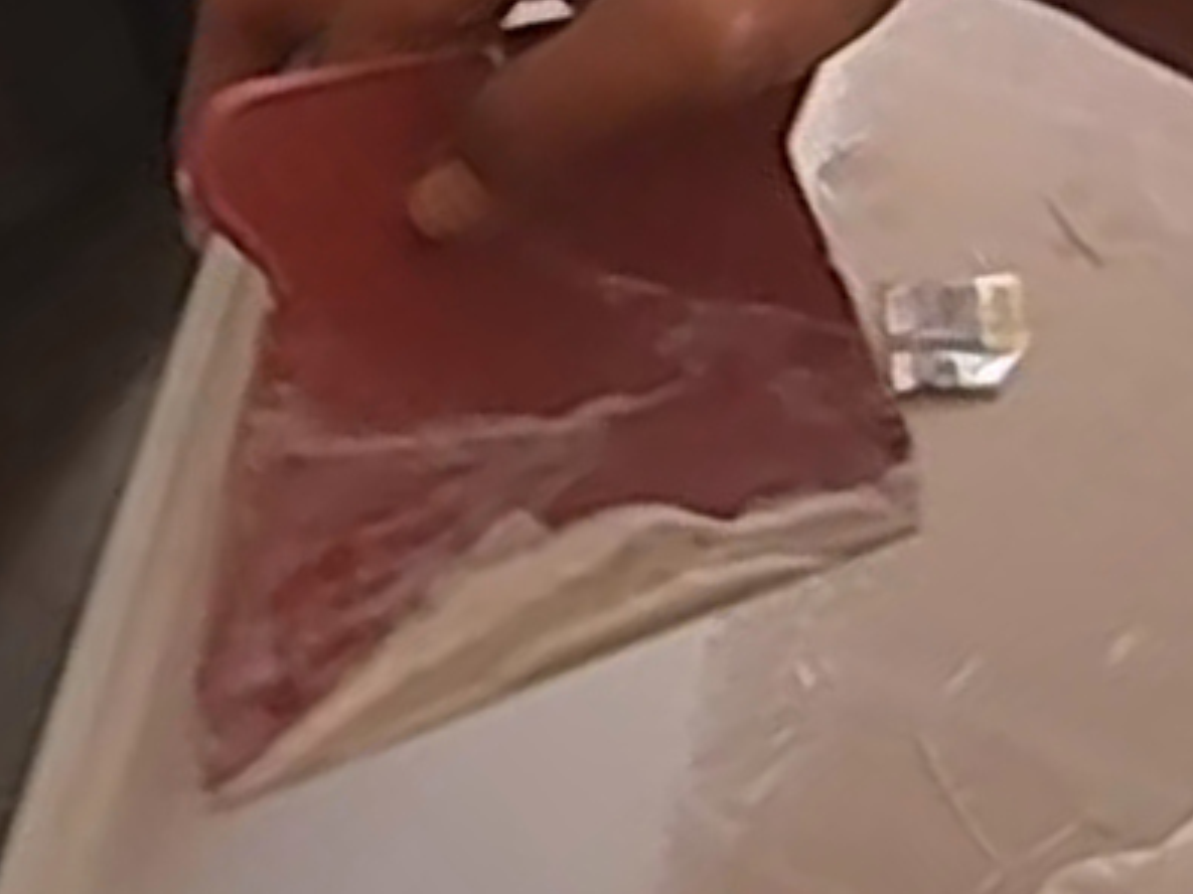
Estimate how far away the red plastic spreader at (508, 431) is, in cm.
43.7
